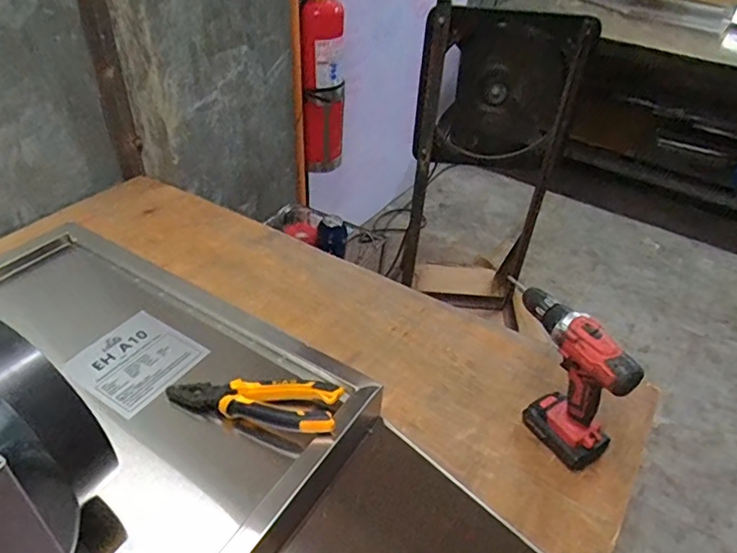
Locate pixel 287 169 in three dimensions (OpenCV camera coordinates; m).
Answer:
(-0.260, -0.345, 1.771)

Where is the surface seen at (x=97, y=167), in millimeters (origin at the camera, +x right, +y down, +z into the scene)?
(-664, -266, 1346)

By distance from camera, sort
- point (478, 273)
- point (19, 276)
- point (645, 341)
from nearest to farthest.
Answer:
point (19, 276) < point (645, 341) < point (478, 273)

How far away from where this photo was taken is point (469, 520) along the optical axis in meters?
0.54

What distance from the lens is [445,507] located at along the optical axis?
0.54 m

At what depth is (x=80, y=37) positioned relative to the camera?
121.7 centimetres

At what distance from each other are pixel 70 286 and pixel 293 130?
3.715ft

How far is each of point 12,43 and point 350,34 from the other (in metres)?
1.76

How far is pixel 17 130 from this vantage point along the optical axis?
116.7 cm

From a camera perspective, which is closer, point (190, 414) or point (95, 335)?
point (190, 414)

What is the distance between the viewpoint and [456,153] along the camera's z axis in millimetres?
1957

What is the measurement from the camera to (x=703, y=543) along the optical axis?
1.53 metres

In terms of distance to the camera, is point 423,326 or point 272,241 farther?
point 272,241

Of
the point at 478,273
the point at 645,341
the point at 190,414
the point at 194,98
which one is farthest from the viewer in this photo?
the point at 478,273

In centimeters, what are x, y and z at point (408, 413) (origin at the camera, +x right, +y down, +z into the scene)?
(6.1, 21.0, 84.6)

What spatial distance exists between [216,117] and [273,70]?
0.26 metres

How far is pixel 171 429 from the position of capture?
1.718 ft

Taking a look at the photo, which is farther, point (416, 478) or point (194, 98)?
point (194, 98)

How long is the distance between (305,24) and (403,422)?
55.68 inches

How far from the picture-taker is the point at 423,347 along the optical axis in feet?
3.13

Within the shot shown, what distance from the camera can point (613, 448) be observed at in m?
0.79

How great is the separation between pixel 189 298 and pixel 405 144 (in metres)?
2.32

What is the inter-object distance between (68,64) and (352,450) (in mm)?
1130
